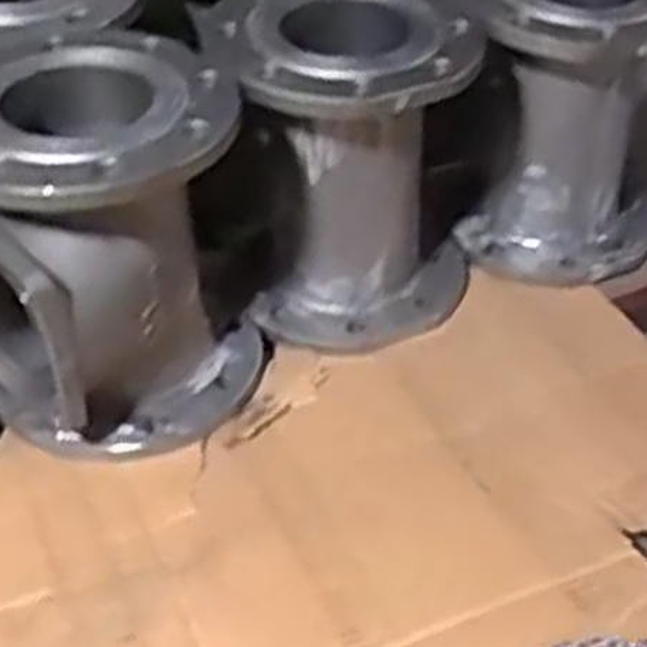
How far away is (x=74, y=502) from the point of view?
0.835 m

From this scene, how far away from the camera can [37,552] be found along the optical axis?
79.7cm

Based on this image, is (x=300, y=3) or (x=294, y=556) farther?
(x=300, y=3)

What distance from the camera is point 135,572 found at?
781mm

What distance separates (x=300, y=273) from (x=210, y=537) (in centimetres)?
27.8

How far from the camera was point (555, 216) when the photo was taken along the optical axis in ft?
3.407

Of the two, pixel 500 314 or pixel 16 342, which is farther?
pixel 500 314

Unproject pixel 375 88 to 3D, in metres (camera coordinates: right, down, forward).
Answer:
(0.038, -0.166, 0.805)

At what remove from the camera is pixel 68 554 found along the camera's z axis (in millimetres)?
794

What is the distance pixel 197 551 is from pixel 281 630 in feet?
0.306

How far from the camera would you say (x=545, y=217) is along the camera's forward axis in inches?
41.07

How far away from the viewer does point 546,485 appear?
83.5 centimetres

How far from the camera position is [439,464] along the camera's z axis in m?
0.852

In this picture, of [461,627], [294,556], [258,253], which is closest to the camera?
[461,627]

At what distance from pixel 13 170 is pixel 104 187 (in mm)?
62

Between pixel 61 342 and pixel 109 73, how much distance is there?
19.8 cm

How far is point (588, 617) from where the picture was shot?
736 millimetres

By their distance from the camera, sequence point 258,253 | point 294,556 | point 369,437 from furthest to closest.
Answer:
point 258,253 > point 369,437 > point 294,556

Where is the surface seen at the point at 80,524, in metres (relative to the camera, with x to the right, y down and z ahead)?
(-0.173, 0.145, 0.818)

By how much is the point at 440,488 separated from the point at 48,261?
1.057 ft

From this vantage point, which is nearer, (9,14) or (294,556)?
(294,556)

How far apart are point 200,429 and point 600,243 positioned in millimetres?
430

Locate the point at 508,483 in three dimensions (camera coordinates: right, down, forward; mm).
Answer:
(141, 122, 839)
